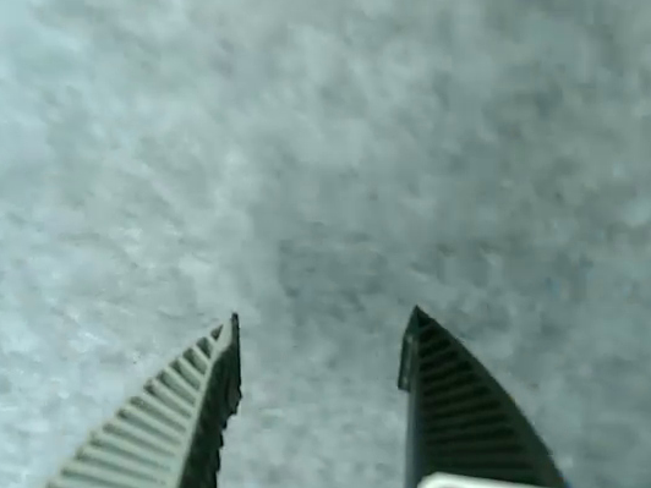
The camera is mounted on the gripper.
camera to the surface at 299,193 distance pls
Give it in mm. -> about 124 millimetres
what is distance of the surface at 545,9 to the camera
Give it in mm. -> about 120 millimetres
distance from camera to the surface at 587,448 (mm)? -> about 135 millimetres
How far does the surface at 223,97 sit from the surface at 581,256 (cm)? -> about 8.7 centimetres
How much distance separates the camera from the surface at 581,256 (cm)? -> about 12.7 centimetres
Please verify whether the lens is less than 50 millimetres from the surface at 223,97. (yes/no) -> no
